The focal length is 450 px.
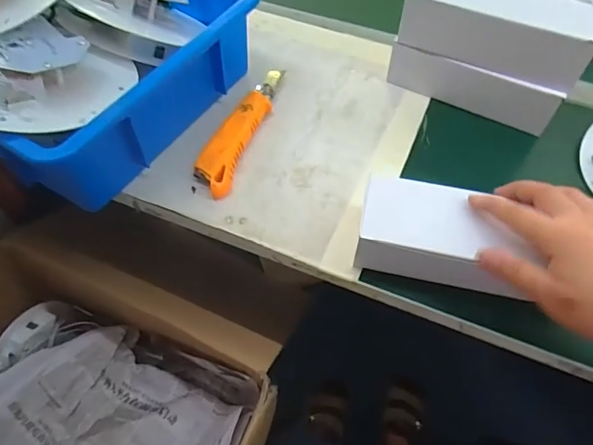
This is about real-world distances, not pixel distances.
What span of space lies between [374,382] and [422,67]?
0.785 m

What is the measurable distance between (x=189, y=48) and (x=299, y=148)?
0.440 ft

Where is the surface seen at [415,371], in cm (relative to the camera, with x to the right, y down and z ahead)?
(28.0, 34.9, 105.5)

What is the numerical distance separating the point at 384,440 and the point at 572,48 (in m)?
0.854

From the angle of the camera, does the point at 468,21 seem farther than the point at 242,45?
No

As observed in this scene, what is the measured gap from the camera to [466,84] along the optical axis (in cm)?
46.3

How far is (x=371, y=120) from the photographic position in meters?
0.469

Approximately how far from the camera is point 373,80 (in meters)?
0.505

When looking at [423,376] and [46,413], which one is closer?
[46,413]

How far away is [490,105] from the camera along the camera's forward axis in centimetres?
46.4

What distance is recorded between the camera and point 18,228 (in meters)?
0.593

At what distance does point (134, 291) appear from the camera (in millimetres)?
515

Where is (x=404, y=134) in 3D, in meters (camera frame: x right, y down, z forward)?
(0.110, -0.090, 0.458)

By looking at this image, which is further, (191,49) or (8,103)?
(191,49)

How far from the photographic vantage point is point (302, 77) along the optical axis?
19.88 inches

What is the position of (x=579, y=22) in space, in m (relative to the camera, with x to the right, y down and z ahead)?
(0.251, -0.177, 0.397)

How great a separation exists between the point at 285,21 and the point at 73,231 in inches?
14.38

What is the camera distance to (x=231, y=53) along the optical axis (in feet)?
1.451

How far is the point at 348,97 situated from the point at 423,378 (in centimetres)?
79.3

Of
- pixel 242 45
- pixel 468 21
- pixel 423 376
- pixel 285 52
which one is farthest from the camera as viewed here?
pixel 423 376

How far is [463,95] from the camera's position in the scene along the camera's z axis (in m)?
0.473

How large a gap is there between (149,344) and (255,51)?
39.3 cm

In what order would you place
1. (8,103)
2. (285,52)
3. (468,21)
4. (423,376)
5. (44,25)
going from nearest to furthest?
(8,103), (44,25), (468,21), (285,52), (423,376)
